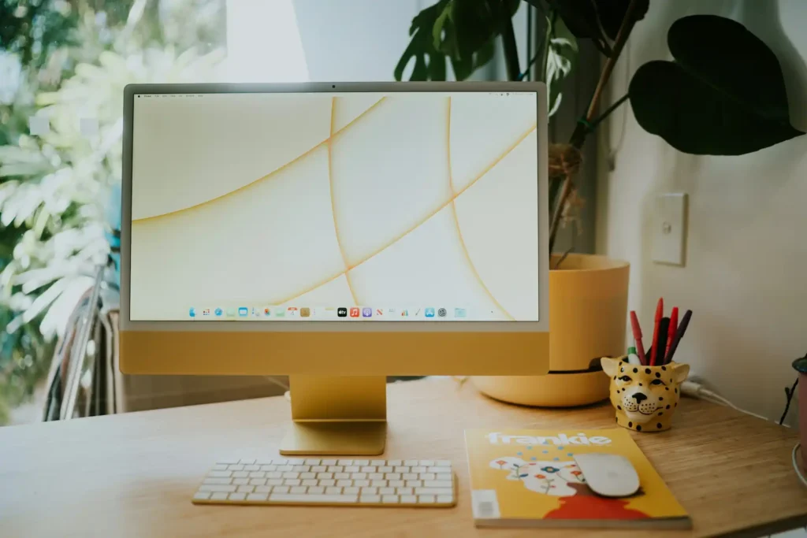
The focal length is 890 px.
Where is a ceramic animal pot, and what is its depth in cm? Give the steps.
Location: (645, 393)
Edges: (603, 370), (676, 406)
Size in the image = sqrt((676 - 603)^2 + (406 - 370)^2) = 81 px
Physical size ≈ 10.3 cm
Distance from the camera = focal length * physical size / size in the image = 890 * 10.3 / 81 = 113.2 cm
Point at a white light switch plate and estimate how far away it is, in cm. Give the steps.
Location: (670, 228)
Edges: (668, 263), (671, 193)
Size in the image = sqrt((671 - 668)^2 + (263 - 193)^2) = 70 px
Physical size ≈ 10.6 cm
Distance from the camera = focal length * physical size / size in the image = 890 * 10.6 / 70 = 134.8 cm
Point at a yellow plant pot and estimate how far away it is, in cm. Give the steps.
Location: (574, 335)
Edges: (537, 404), (615, 261)
Size in the image = sqrt((615 - 537)^2 + (404 - 261)^2) = 163 px
Physical size ≈ 22.2 cm
Distance from the camera = focal length * physical size / size in the image = 890 * 22.2 / 163 = 121.2 cm
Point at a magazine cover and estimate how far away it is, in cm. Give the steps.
Location: (560, 483)
Edges: (470, 467), (682, 507)
Size in the image = sqrt((682 - 470)^2 + (507 - 467)^2) = 216 px
Physical size ≈ 23.4 cm
Distance from the camera = focal length * physical size / size in the image = 890 * 23.4 / 216 = 96.4 cm
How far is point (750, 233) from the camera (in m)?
1.205
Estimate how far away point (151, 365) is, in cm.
105.8
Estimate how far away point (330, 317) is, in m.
1.051
